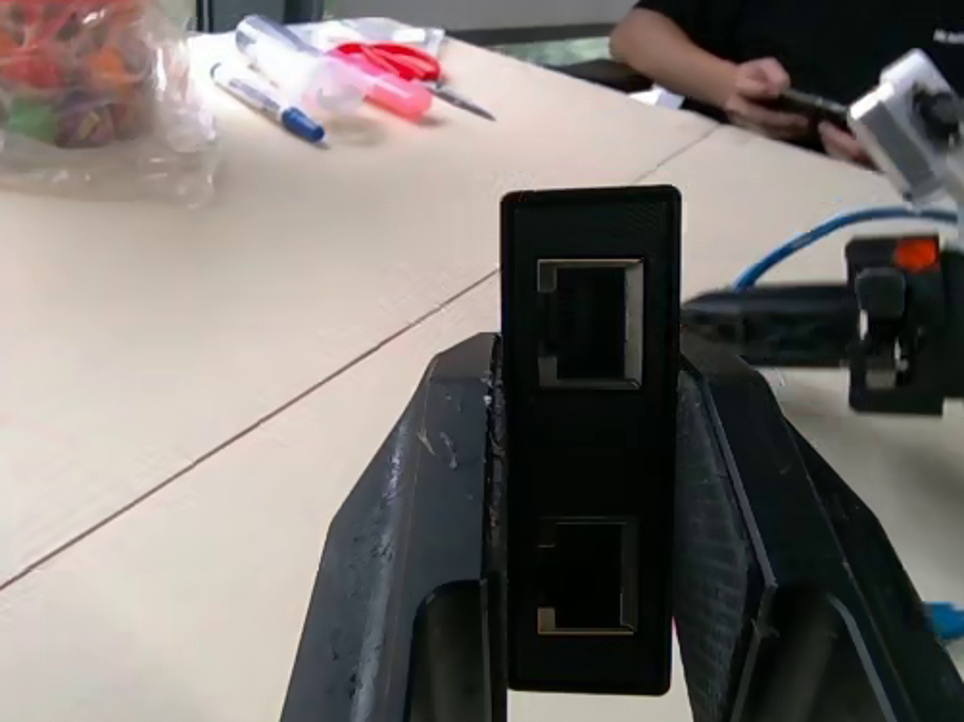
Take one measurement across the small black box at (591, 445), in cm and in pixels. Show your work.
True span: about 5.5 cm
Edge pixels: (591, 189), (591, 692)
Span in the image = 692 - 189 = 503 px
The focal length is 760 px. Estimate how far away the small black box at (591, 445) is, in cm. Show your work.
Depth = focal length * true span / span in the image = 760 * 5.5 / 503 = 8.3 cm
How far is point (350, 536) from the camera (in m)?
0.065
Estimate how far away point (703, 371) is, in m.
0.078
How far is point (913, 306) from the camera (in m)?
0.257
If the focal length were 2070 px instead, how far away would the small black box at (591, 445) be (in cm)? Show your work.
Depth = focal length * true span / span in the image = 2070 * 5.5 / 503 = 22.6 cm
